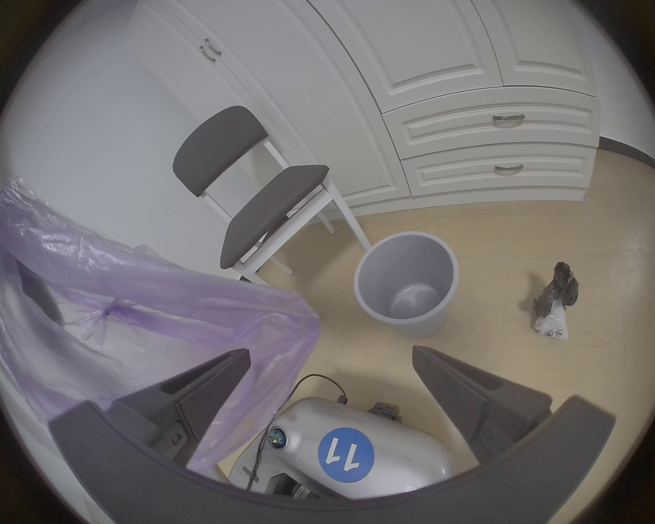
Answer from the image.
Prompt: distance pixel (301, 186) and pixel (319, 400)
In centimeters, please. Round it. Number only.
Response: 49

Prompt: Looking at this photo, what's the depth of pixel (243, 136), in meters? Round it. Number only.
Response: 0.55

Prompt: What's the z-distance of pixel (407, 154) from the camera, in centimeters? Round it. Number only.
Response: 55

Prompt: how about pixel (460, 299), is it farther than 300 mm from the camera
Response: yes

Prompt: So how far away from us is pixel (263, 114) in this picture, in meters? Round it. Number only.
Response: 0.57

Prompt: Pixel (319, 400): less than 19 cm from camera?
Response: no

